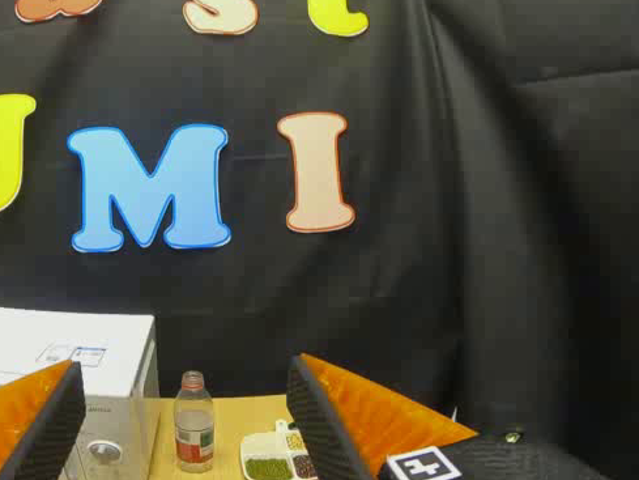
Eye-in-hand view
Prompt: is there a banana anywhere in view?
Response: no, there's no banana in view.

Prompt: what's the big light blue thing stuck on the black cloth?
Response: it's a cutout of the letter m.

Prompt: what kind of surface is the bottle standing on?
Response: it's standing on a light wood-coloured table.

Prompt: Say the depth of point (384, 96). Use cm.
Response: 95.1

